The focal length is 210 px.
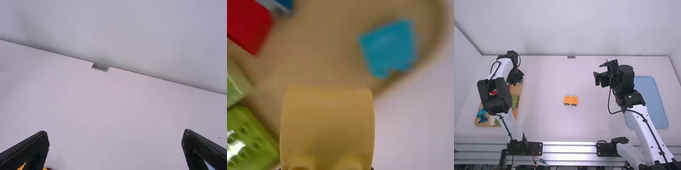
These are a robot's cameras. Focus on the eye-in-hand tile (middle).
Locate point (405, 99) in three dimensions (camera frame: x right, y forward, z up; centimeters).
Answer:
(5.1, 16.8, -1.2)

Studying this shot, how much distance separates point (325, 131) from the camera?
2.92 inches

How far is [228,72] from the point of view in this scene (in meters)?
0.152

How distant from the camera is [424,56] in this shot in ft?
0.518

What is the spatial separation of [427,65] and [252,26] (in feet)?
0.414

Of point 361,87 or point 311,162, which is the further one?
point 361,87

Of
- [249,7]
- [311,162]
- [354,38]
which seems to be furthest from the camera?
[354,38]

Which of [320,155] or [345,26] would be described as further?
[345,26]

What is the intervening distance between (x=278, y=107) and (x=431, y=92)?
0.123 meters

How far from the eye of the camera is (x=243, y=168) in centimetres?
16.9

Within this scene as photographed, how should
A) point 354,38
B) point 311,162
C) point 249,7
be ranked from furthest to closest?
point 354,38 > point 249,7 > point 311,162

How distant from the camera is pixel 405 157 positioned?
0.584 ft

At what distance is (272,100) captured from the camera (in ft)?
0.575

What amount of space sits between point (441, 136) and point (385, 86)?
0.205 feet

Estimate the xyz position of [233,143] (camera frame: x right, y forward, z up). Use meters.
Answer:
(-0.087, 0.162, -0.048)

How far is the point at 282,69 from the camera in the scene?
0.170 metres

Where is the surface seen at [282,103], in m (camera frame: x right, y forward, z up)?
(-0.050, 0.175, -0.016)

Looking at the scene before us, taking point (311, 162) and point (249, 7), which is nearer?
point (311, 162)

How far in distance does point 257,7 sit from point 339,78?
76 mm

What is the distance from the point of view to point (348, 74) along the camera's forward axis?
0.165m

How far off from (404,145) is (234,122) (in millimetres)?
139

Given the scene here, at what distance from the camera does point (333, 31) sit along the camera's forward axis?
160 mm

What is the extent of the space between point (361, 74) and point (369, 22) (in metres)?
0.038
